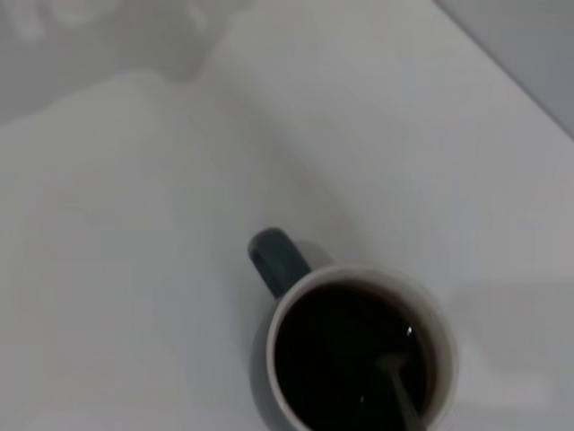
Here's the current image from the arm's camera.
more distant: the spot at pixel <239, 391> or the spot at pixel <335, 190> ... The spot at pixel <335, 190>
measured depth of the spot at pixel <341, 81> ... 0.371 meters
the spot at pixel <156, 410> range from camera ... 0.286 meters
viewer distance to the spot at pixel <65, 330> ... 0.297 meters
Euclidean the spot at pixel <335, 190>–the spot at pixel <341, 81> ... 0.082 meters
